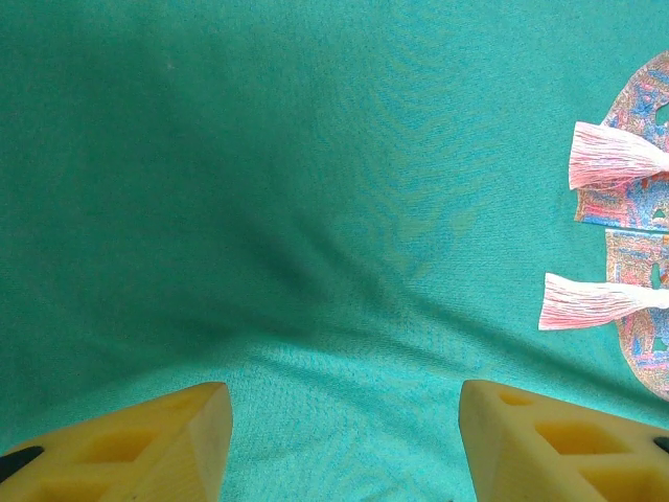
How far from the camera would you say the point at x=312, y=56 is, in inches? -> Depth: 4.6 inches.
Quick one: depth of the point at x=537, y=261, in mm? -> Roughly 153 millimetres.
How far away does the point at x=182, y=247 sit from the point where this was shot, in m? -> About 0.108 metres.
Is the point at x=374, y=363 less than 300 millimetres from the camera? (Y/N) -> Y
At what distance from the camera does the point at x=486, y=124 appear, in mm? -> About 139 millimetres from the camera.
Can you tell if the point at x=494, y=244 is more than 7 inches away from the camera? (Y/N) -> N
